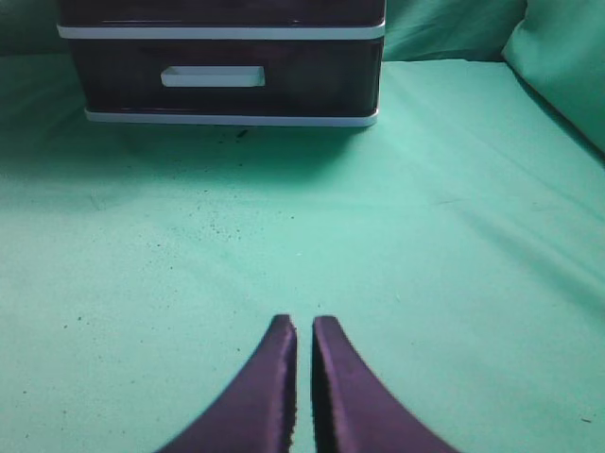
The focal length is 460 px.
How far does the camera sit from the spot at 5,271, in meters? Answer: 0.341 m or so.
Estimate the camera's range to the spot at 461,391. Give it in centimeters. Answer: It's roughly 25.3 cm from the lens.
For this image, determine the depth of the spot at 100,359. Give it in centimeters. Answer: 27.8 cm or so.
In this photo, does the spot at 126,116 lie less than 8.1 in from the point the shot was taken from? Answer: No
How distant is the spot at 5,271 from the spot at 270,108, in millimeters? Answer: Somewhere around 282 mm.
